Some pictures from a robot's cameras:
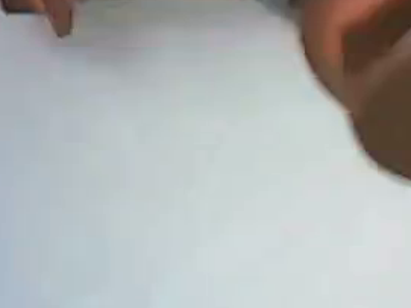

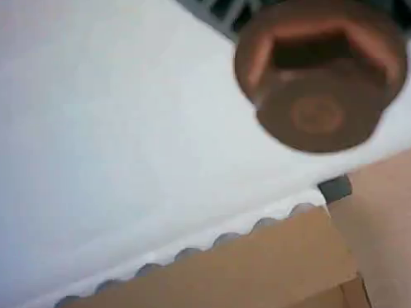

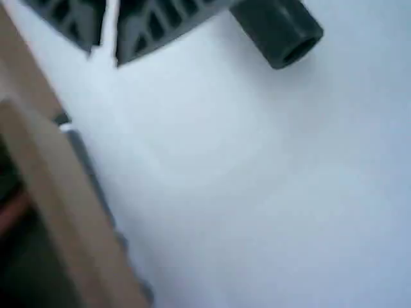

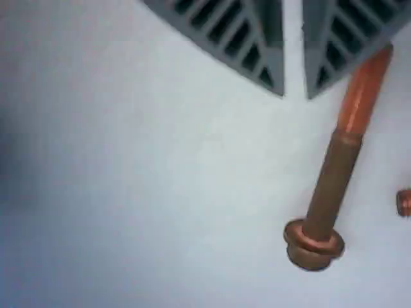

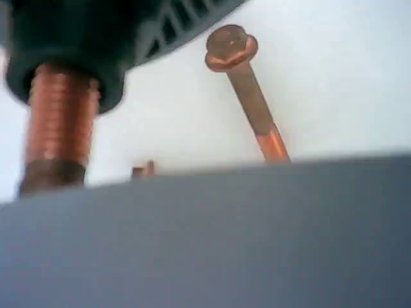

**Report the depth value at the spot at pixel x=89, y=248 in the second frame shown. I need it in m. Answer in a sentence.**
The depth is 0.247 metres.

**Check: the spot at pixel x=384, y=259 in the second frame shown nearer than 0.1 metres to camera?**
no

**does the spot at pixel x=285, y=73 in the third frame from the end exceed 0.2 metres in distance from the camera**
yes

